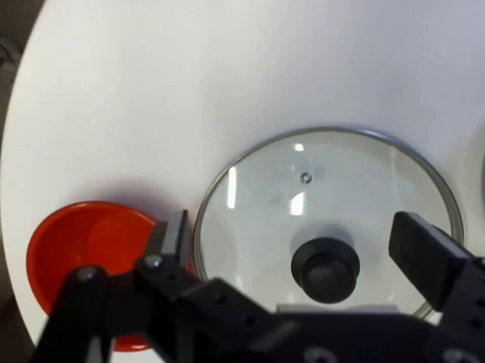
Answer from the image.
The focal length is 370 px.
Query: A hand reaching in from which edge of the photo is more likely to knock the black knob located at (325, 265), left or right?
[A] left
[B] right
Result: [B]
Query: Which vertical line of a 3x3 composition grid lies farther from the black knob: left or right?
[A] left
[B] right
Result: [A]
